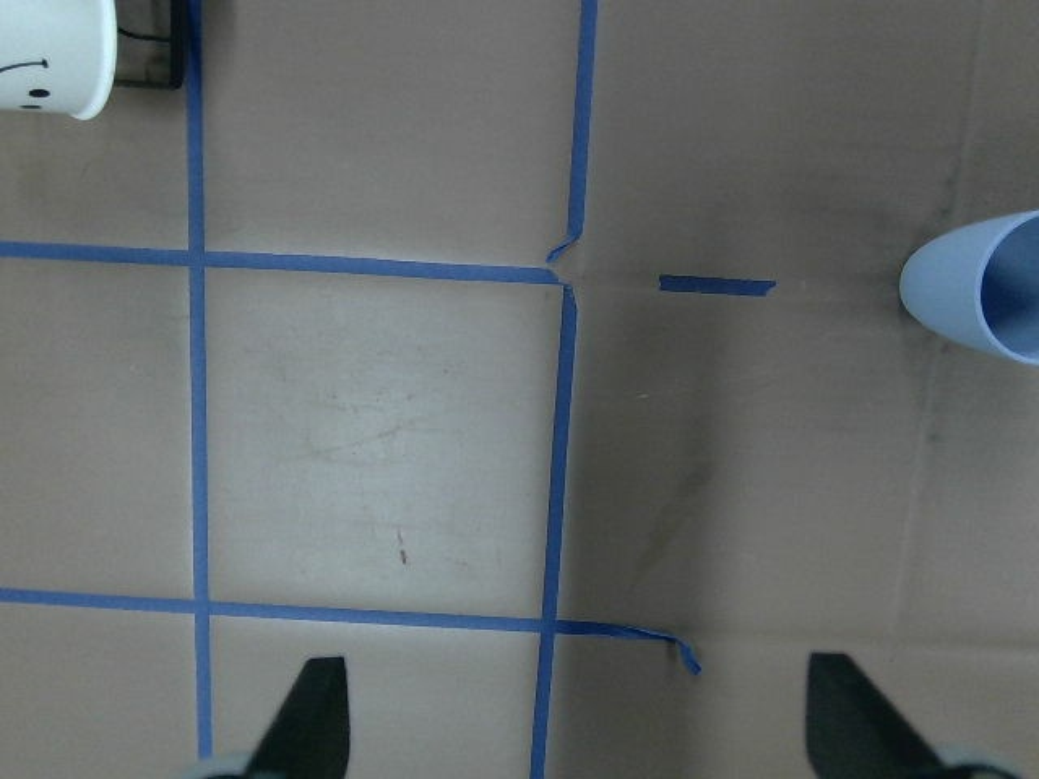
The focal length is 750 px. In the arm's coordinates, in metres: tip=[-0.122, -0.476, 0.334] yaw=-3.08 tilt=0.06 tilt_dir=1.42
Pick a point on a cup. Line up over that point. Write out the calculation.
Cup: at (968, 284)
Where the gripper would land: (549, 394)
Error right in the image ≈ 0.214 m
Error up in the image ≈ 0.073 m
Image right, in the arm's axes = (cos(yaw), sin(yaw)) = (cos(-3.08), sin(-3.08)) = (-0.998, -0.062)
Image up, in the arm's axes = (-sin(yaw), cos(yaw)) = (0.062, -0.998)
Move = error right × image right + error up × image up = 0.214 × (-0.998, -0.062) + 0.073 × (0.062, -0.998) = (-0.209, -0.086) m
Goal = tip + move = (-0.122, -0.476) + (-0.209, -0.086) = (-0.331, -0.562) m
Length of the move = √((-0.209)² + (-0.086)²) = 0.226 m
Already lined up (within 0.02 m)? 0.226 ≥ 0.02, so no
